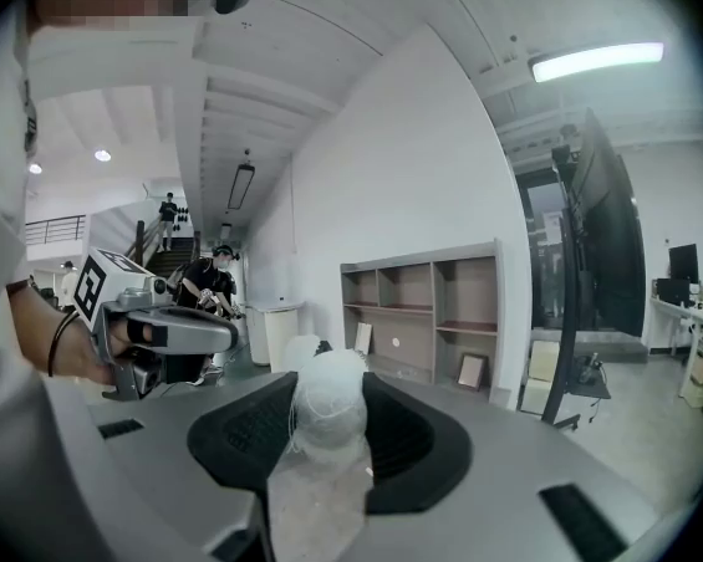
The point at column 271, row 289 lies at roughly 283.3 centimeters from the camera.
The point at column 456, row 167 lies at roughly 74.9 centimeters from the camera.
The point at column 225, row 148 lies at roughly 170.2 centimeters from the camera.
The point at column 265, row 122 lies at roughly 151.2 centimeters from the camera.
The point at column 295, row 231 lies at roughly 205.4 centimeters from the camera.
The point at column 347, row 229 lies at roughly 136.9 centimeters from the camera.
